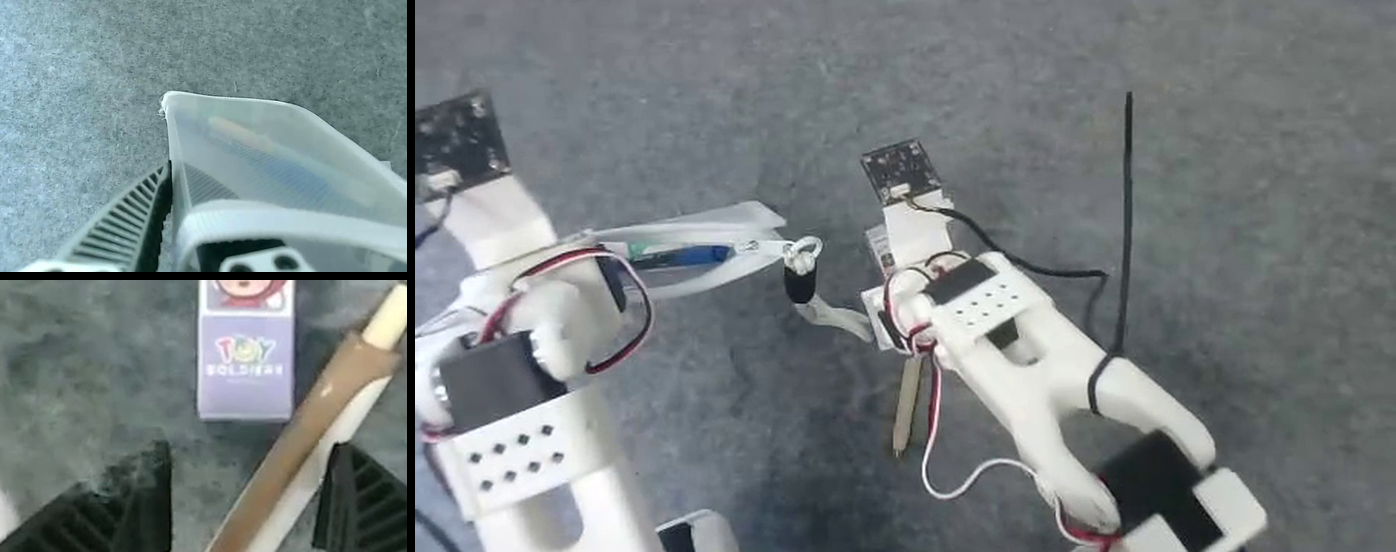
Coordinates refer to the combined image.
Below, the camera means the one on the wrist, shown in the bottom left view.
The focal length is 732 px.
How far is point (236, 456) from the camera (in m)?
0.144
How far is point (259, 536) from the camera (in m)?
0.135
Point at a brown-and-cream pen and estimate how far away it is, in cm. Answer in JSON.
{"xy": [340, 383], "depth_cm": 13.2}
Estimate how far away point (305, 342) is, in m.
0.140
